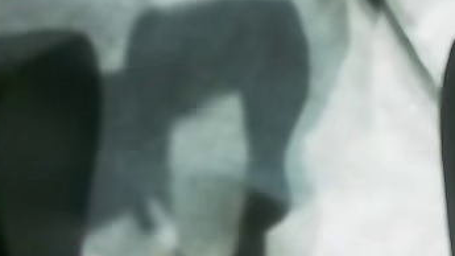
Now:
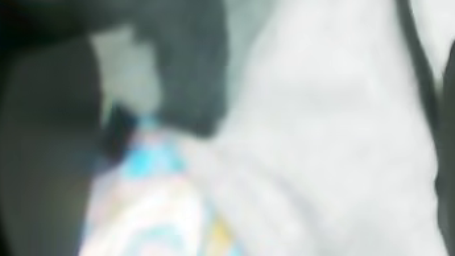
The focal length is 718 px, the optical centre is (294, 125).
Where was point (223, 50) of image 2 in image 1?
[165, 151]
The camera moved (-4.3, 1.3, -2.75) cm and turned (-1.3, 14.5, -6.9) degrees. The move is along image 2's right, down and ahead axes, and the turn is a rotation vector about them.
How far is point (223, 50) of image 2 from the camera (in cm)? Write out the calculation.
In image 1: (165, 151)
Lens distortion: small
With the camera's turn undone = (165, 151) rotated by (1.3, -14.5, 6.9) degrees = (-37, 108)
Disparity in x = -37 − 223 = -260 px
Pixels from centre = -37 − 294 = -331 px
Depth = (focal length × move right − pixels from centre × move ahead) / disparity = (718 × (-4.3) − (-331) × (-2.75)) / (-260) = (-3087.4 − 910.25) / (-260) = -3997.65 / (-260) = 15.4 cm
